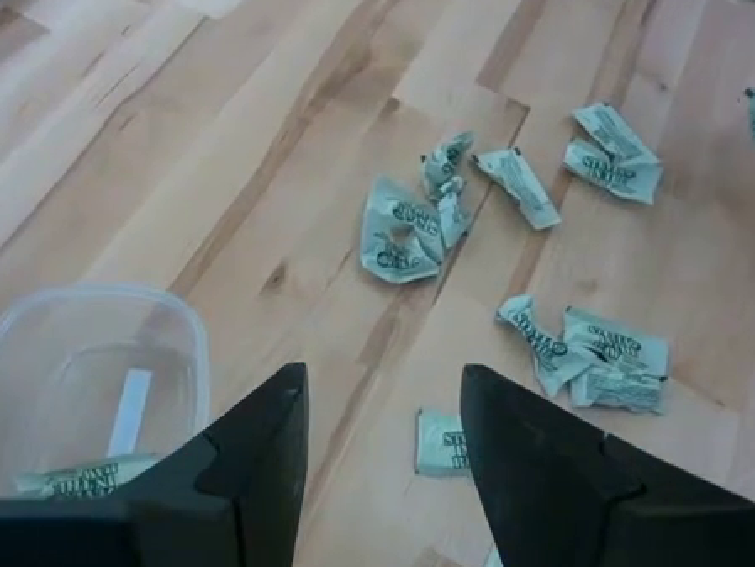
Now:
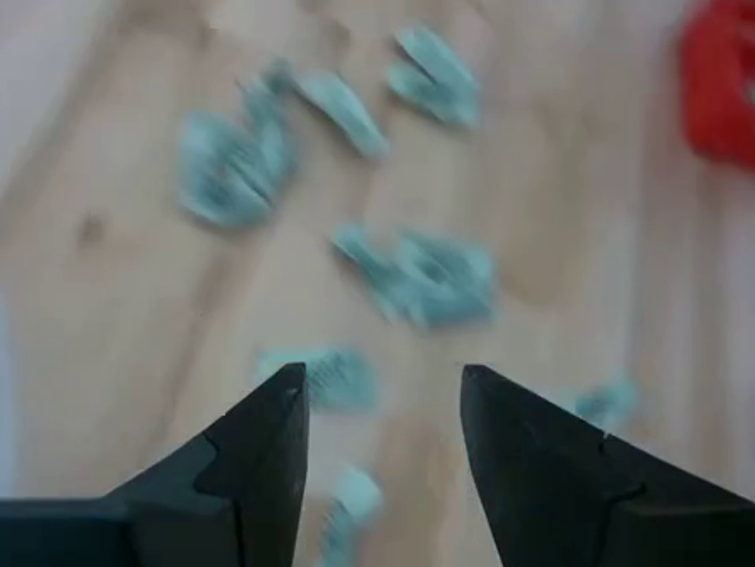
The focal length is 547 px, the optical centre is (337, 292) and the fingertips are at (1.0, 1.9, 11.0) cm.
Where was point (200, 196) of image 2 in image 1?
[377, 256]
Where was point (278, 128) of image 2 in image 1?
[454, 198]
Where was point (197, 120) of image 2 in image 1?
[378, 186]
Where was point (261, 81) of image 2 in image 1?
[440, 152]
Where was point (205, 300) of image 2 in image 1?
[374, 355]
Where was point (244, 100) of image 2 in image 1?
[423, 169]
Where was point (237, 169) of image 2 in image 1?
[414, 234]
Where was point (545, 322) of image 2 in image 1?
[729, 422]
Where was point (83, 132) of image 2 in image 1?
[279, 191]
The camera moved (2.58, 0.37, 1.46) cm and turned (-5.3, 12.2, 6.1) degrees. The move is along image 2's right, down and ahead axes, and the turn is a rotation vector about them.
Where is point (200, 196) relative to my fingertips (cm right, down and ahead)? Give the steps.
Match in image 1: (377, 256)
Lens distortion: small
Without the rotation = (377, 256) rotated by (5.3, -12.2, -6.1) degrees = (253, 206)
Shift in x = 253 − 200 = 53 px
Pixels from centre = 253 − 337 = -84 px
Depth = (focal length × move right − pixels from centre × move ahead) ÷ shift = (547 × 2.58 − (-84) × 1.46) ÷ 53 = (1411.26 − (-122.64)) ÷ 53 = 1533.9 ÷ 53 = 28.9 cm
Right of the camera = (x − centre x) × depth ÷ focal length = (200 − 337) × 28.9 ÷ 547 = -7.2 cm
Down from the camera = (y − centre y) × depth ÷ focal length = (196 − 292) × 28.9 ÷ 547 = -5.1 cm
From the fingertips = (right, down, depth) − fingertips = (-7.2, -5.1, 28.9) − (1.0, 1.9, 11.0) = (-8.2, -7.0, 17.9) cm
Between the fingers? no
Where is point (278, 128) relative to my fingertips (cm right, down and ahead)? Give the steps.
Match in image 1: (454, 198)
Lens distortion: small
Without the rotation = (454, 198) rotated by (5.3, -12.2, -6.1) degrees = (324, 142)
Shift in x = 324 − 278 = 46 px
Pixels from centre = 324 − 337 = -13 px
Depth = (focal length × move right − pixels from centre × move ahead) ÷ shift = (547 × 2.58 − (-13) × 1.46) ÷ 46 = (1411.26 − (-18.98)) ÷ 46 = 1430.24 ÷ 46 = 31.1 cm
Right of the camera = (x − centre x) × depth ÷ focal length = (278 − 337) × 31.1 ÷ 547 = -3.4 cm
Down from the camera = (y − centre y) × depth ÷ focal length = (128 − 292) × 31.1 ÷ 547 = -9.3 cm
From the fingertips = (right, down, depth) − fingertips = (-3.4, -9.3, 31.1) − (1.0, 1.9, 11.0) = (-4.4, -11.2, 20.1) cm
Between the fingers? no
